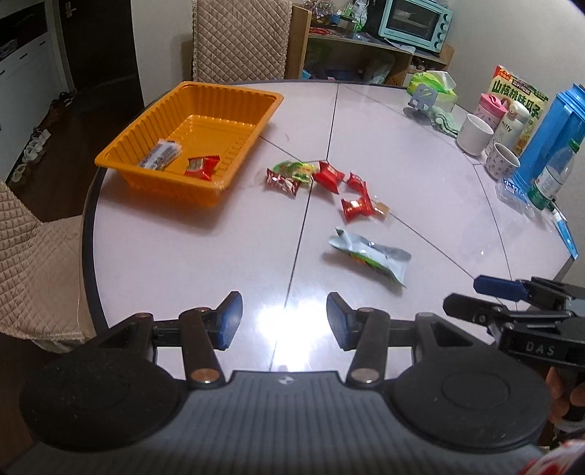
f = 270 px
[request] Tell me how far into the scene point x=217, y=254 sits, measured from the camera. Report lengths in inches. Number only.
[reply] 12.9
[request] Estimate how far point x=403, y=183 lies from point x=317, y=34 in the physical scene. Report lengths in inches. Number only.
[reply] 33.7
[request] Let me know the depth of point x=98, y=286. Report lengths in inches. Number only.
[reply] 10.9
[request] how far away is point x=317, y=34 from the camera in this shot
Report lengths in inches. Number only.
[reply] 35.6
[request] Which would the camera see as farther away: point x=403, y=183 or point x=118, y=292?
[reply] point x=403, y=183
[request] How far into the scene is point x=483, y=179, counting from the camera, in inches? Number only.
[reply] 20.2
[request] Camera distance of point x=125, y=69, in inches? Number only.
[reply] 80.9
